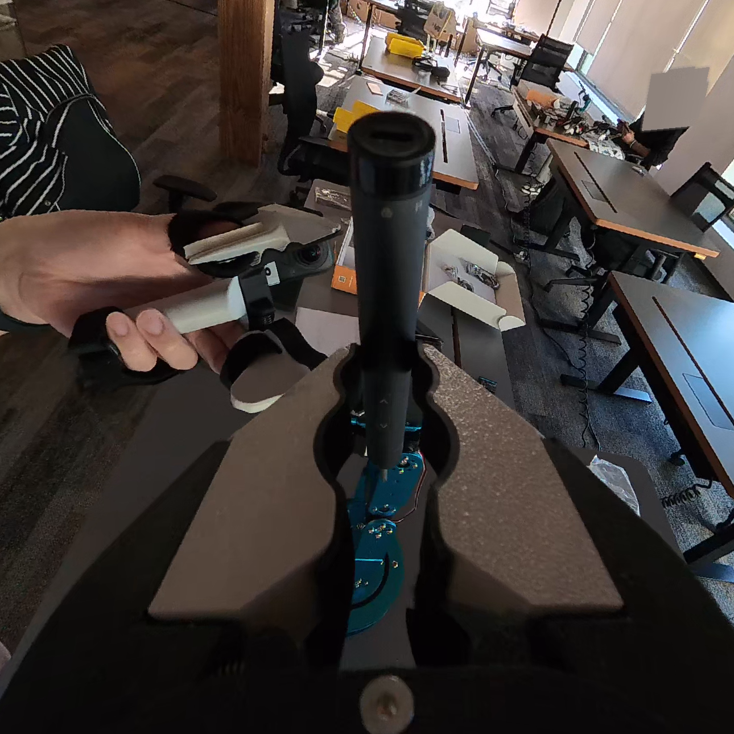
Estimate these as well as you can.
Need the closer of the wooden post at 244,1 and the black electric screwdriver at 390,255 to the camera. Out of the wooden post at 244,1 and the black electric screwdriver at 390,255, closest to the camera is the black electric screwdriver.
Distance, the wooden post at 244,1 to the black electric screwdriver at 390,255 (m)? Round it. The black electric screwdriver at 390,255 lies at a distance from the wooden post at 244,1 of about 3.56 m.
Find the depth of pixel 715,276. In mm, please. The depth of pixel 715,276 is 3963 mm.
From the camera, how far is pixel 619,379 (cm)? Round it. Relative to the camera, pixel 619,379 sits at a depth of 243 cm.
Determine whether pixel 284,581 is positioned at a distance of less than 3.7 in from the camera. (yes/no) yes
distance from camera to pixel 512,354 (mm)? From the viewpoint of this photo, pixel 512,354 is 2603 mm away.
